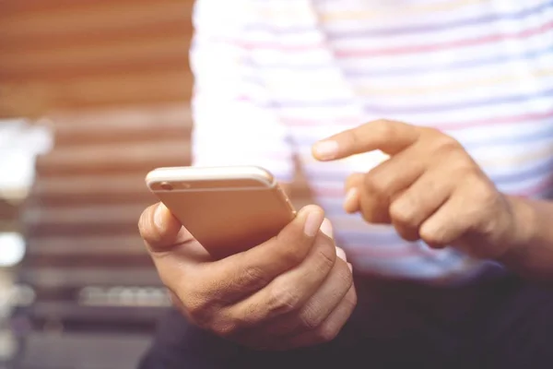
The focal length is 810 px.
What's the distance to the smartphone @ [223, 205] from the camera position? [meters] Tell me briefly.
Roughly 0.40 metres.
